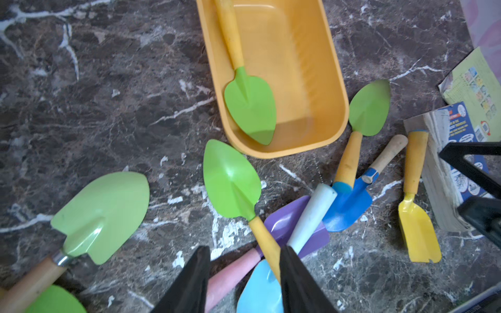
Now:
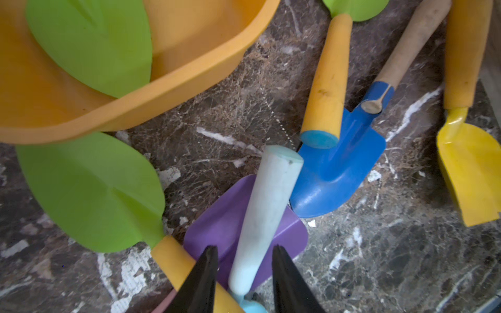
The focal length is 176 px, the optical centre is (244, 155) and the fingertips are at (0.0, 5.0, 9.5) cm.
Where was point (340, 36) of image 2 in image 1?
[357, 141]
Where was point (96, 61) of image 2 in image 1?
[249, 122]
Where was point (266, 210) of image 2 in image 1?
[316, 212]
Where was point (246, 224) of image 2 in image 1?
[302, 219]
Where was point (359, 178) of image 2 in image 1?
[356, 217]
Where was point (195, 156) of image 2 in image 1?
[275, 178]
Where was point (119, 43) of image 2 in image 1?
[260, 117]
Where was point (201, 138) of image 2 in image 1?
[280, 170]
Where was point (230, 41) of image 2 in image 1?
[323, 142]
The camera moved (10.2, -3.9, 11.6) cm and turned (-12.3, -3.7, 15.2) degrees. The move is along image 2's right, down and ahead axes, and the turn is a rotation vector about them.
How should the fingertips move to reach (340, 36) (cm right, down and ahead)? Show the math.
Same point in image 1: (357, 141)
Lens distortion: small, but non-square pixels can throw off triangulation
Depth ≈ 13.5 cm
Right of the camera ≈ 7.4 cm
Down from the camera ≈ -8.7 cm
From the fingertips = (right, down, depth) - fingertips = (7.4, -8.7, 13.5) - (0.0, 5.0, 9.5) = (7.4, -13.7, 4.0) cm
Between the fingers? no
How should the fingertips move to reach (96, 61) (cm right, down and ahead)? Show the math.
Same point in image 1: (249, 122)
Lens distortion: small
Corrected for the turn = (249, 122) rotated by (12.3, 3.7, -15.2) degrees = (246, 79)
Shift in x = 246 - 96 = 150 px
Pixels from centre = 246 - 244 = 2 px
Depth = (focal length × move right - pixels from centre × move ahead) / shift = (176 × 10.2 - 2 × 11.6) / 150 = (1795.2 - 23.2) / 150 = 1772 / 150 = 11.8 cm
Right of the camera ≈ -9.9 cm
Down from the camera ≈ -5.9 cm
From the fingertips = (right, down, depth) - fingertips = (-9.9, -5.9, 11.8) - (0.0, 5.0, 9.5) = (-9.9, -10.9, 2.3) cm
Between the fingers? no
